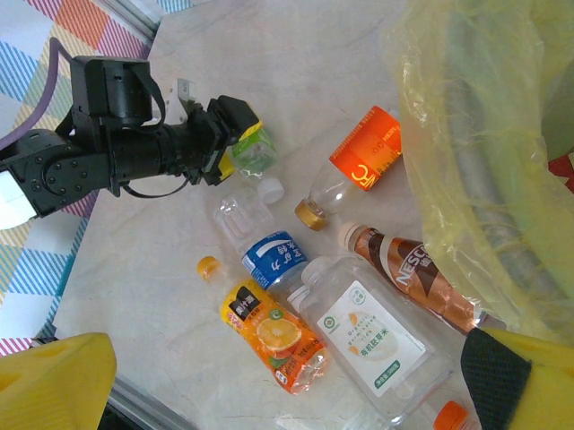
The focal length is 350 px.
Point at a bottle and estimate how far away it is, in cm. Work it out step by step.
Location: (369, 150)
Edge pixels: (331, 155), (369, 188)
Span in pixels = sqrt((369 - 331)^2 + (188 - 155)^2) = 50 px
Real span ≈ 5.6 cm
Distance from the camera = focal length * real span / span in pixels = 350 * 5.6 / 50 = 39.2 cm
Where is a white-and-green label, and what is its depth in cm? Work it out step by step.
Location: (378, 347)
Edge pixels: (333, 305), (405, 375)
Span in pixels = sqrt((405 - 333)^2 + (375 - 305)^2) = 100 px
Real span ≈ 8.7 cm
Distance from the camera = focal length * real span / span in pixels = 350 * 8.7 / 100 = 30.4 cm
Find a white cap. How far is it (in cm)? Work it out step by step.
Location: (270, 188)
Edge pixels: (264, 178), (276, 200)
Span in pixels = sqrt((276 - 264)^2 + (200 - 178)^2) = 25 px
Real span ≈ 3.4 cm
Distance from the camera = focal length * real span / span in pixels = 350 * 3.4 / 25 = 47.6 cm
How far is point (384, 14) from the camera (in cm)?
47.3
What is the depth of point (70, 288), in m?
0.691
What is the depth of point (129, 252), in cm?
62.1
